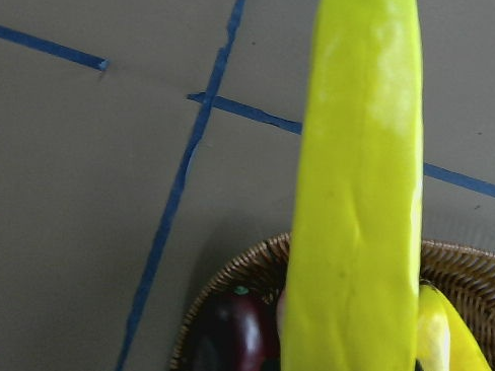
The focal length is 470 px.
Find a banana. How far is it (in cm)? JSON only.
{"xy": [351, 307], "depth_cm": 10.4}
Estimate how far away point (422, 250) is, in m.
0.35
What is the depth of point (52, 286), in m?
0.38
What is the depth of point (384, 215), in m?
0.11
